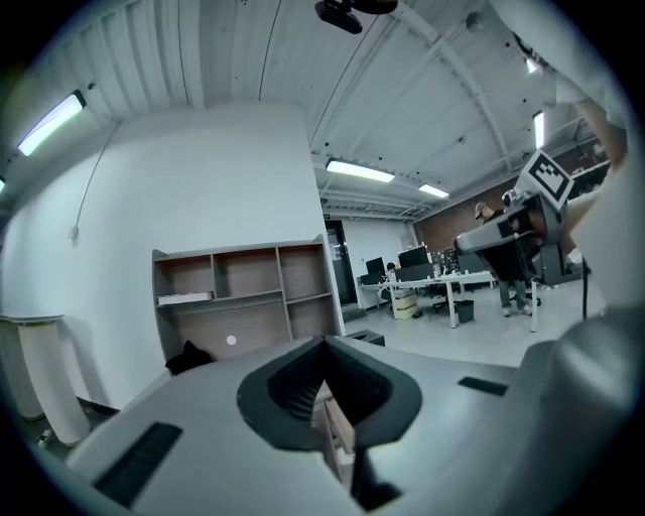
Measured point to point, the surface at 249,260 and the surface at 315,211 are 0.6 m apart.
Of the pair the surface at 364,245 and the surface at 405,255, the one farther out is the surface at 364,245.
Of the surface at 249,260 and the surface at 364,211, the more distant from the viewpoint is the surface at 364,211.
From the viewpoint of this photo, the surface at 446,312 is 2.4 m away.
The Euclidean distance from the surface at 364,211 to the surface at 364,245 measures 1.1 m.
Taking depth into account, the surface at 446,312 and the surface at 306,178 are 3.4 m apart.
